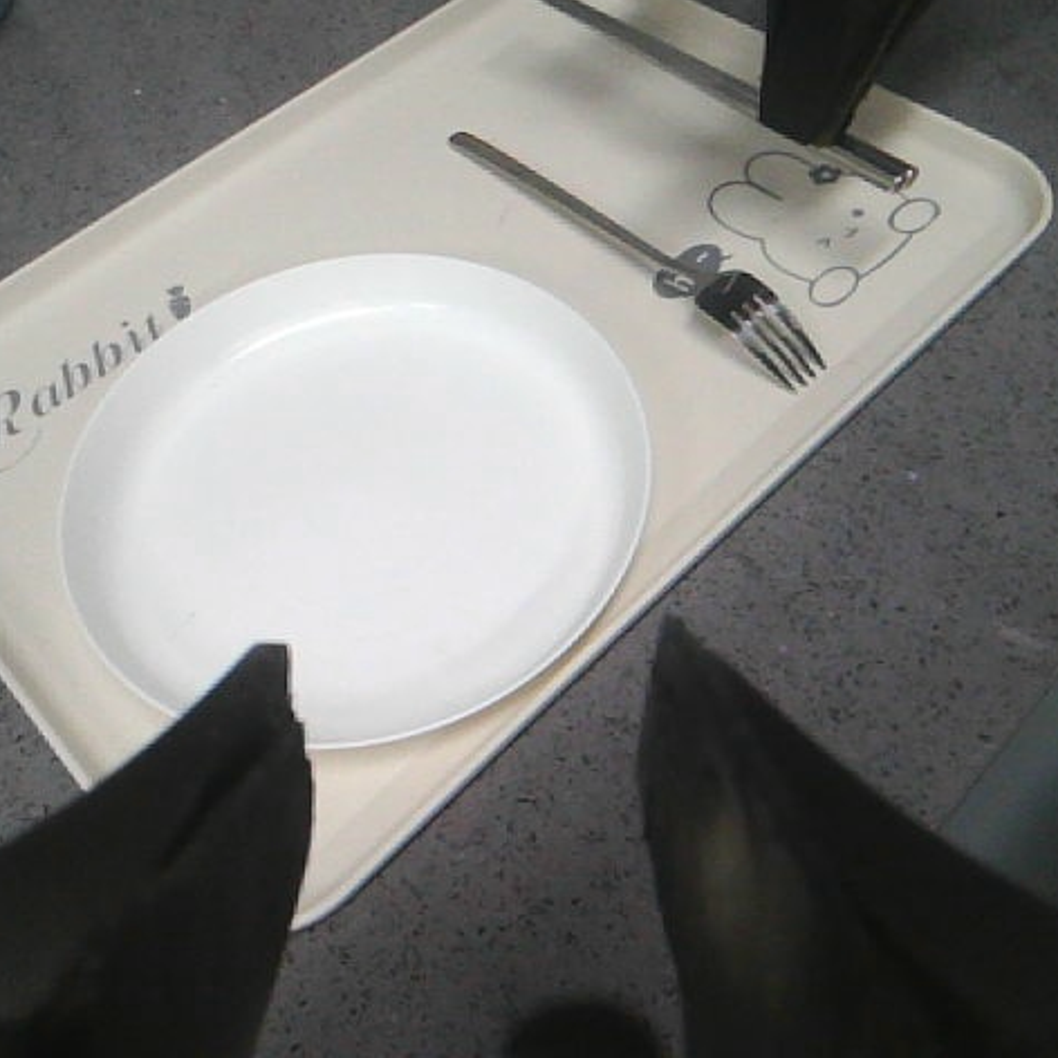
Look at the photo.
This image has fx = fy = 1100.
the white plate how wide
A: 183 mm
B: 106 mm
A
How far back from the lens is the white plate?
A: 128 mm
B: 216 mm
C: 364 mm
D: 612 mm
C
